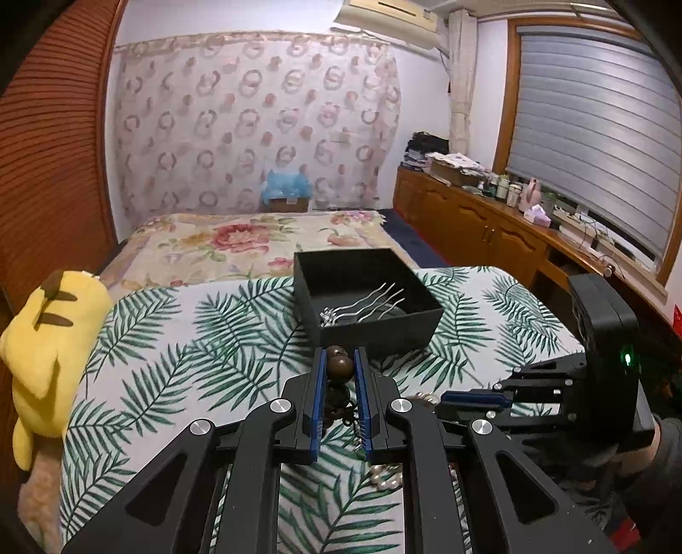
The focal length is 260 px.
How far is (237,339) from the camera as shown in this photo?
25.7 centimetres

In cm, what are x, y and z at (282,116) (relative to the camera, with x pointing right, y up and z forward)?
(-44.1, 130.9, 163.4)

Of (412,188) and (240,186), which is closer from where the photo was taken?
(240,186)

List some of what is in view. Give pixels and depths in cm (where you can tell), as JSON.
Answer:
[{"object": "brown wooden bead bracelet", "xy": [339, 367]}, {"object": "yellow plush toy", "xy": [46, 341]}, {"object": "wooden cabinet", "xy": [469, 230], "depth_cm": 151.1}, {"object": "box", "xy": [366, 298], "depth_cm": 33.4}, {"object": "bed", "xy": [239, 243], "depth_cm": 106.1}]

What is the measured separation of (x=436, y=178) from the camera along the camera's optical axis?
68.51 inches

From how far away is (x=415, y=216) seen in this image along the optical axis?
202.0 cm

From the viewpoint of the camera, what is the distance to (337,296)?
0.333 meters

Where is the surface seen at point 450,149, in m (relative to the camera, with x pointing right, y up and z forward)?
(0.926, 1.183, 1.843)

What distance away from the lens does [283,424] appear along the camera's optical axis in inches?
2.89

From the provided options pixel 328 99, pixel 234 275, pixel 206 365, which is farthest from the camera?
pixel 328 99

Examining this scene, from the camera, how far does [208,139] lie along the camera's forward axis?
5.001 feet

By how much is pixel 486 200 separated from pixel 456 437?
172.3 cm

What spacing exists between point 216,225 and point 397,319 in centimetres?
119.7

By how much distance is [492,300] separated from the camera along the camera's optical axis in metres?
0.370

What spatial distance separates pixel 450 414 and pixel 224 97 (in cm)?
213.9

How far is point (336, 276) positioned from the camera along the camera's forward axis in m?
0.330

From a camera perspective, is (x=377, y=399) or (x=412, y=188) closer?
(x=377, y=399)

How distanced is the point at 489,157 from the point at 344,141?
1177mm
